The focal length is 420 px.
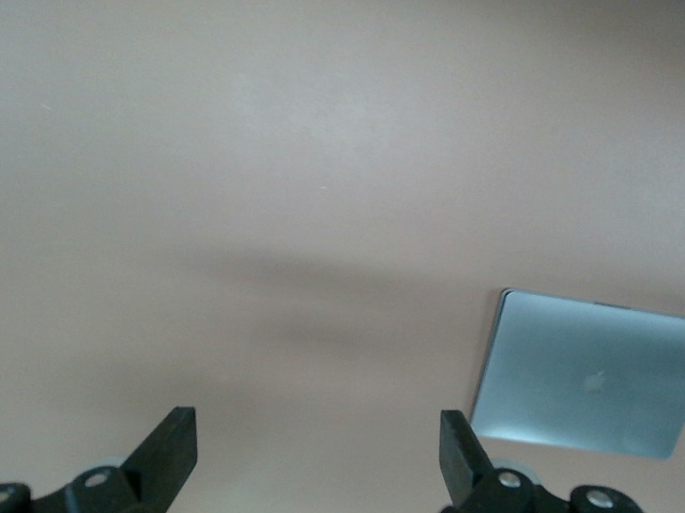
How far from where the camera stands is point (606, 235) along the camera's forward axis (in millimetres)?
533

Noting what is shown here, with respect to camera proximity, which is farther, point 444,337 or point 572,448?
point 572,448

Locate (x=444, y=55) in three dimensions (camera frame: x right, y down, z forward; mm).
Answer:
(116, -242, 483)

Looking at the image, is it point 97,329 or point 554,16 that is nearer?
point 554,16

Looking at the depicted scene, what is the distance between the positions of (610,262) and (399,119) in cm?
33.4

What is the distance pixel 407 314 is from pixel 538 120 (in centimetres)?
29.0

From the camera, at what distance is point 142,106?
477mm

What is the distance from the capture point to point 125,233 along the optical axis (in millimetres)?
502

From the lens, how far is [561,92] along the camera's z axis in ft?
1.631

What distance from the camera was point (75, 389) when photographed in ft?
1.754

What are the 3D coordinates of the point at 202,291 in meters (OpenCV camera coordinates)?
(-0.179, 0.038, 0.520)

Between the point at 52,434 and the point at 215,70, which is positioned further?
the point at 52,434

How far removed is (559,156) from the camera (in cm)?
51.2

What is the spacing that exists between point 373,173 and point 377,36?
0.511 feet

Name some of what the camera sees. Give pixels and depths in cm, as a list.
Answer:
- laptop (583, 374): 56.3 cm

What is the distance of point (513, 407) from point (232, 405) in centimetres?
38.1

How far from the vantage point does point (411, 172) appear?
506 mm

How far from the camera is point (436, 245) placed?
20.65 inches
